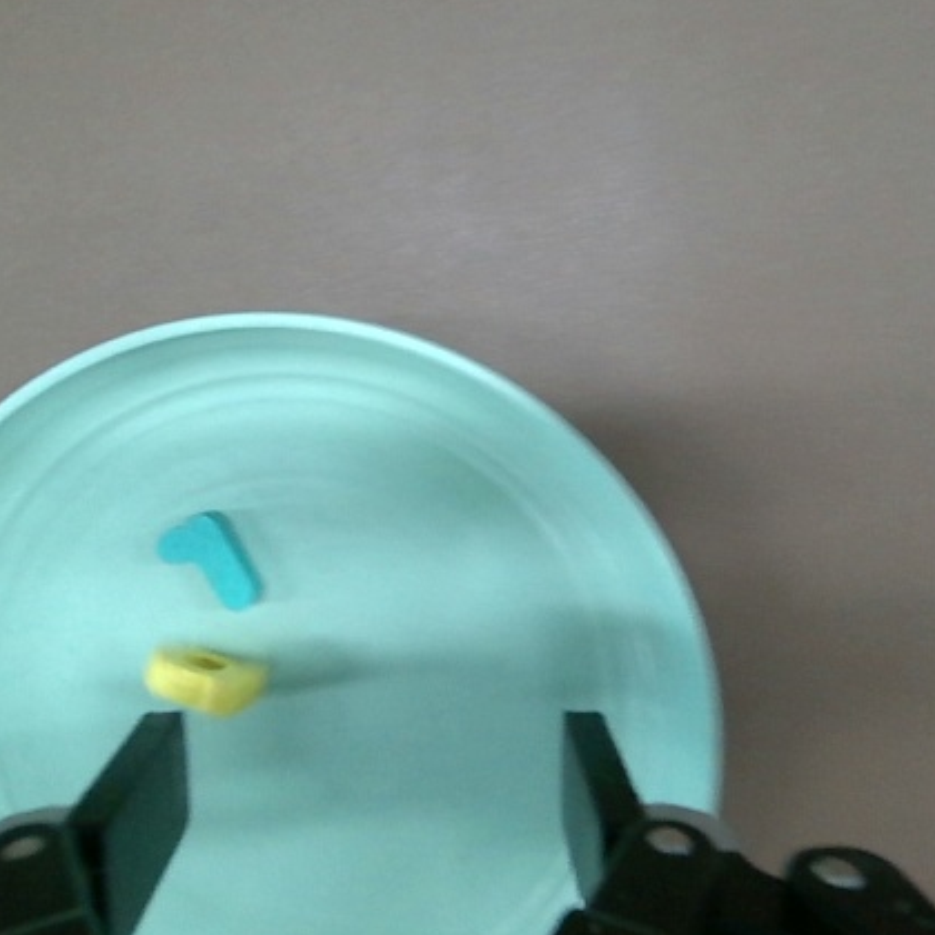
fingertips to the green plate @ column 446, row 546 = 5.5 cm
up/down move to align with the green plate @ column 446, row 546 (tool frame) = 2.9 cm up
